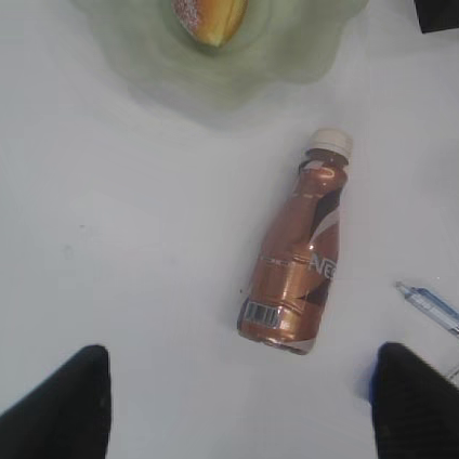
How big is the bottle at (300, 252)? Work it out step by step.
True size ≈ 16.3 cm
Edges: (271, 346), (340, 131)
Size in pixels = √((340 - 271)² + (346 - 131)²) = 226 px
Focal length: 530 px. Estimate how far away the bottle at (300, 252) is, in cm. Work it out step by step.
Distance = focal length · true size / size in pixels = 530 · 16.3 / 226 = 38.2 cm
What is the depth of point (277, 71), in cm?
43.2
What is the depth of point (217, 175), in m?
0.423
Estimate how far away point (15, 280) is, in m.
0.404
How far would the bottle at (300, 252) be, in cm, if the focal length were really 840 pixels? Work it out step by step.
Distance = focal length · true size / size in pixels = 840 · 16.3 / 226 = 60.6 cm
